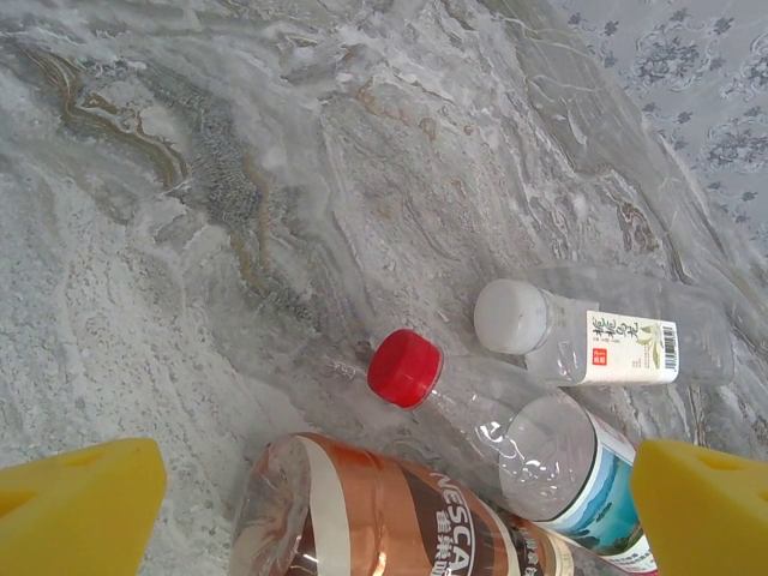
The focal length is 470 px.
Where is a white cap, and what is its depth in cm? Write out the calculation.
Position in the image: (510, 309)
Opposite edges: (510, 280), (510, 353)
Span in pixels = 353 - 280 = 73 px
Physical span ≈ 3.9 cm
Distance from the camera = focal length × physical span / span in pixels = 470 × 3.9 / 73 = 25.1 cm
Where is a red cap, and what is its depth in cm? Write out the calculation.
Position in the image: (403, 371)
Opposite edges: (384, 399), (424, 339)
Span in pixels = √((424 - 384)² + (399 - 339)²) = 72 px
Physical span ≈ 3.2 cm
Distance from the camera = focal length × physical span / span in pixels = 470 × 3.2 / 72 = 20.9 cm
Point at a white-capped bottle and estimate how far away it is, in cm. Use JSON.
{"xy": [588, 324], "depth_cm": 25.4}
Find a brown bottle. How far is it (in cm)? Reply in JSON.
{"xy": [329, 507], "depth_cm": 14.7}
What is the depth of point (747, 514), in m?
0.064
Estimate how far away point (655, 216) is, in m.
0.412
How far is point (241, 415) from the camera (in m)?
0.201
